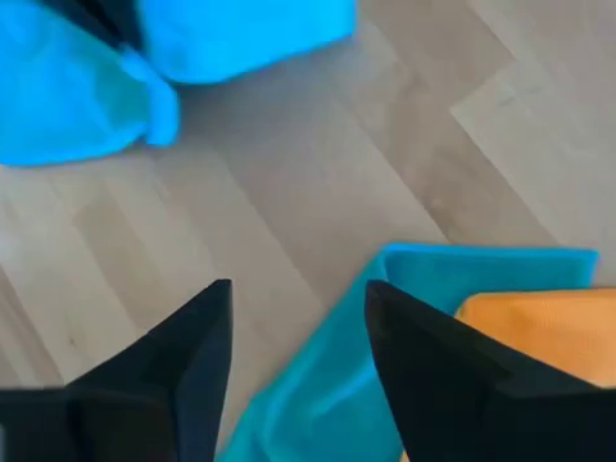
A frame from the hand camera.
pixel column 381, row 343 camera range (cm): 9.8
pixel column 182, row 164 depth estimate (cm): 31.4
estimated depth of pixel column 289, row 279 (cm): 29.7
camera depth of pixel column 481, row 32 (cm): 26.4
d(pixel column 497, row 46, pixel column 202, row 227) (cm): 22.8
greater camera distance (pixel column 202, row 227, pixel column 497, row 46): pixel column 202, row 227
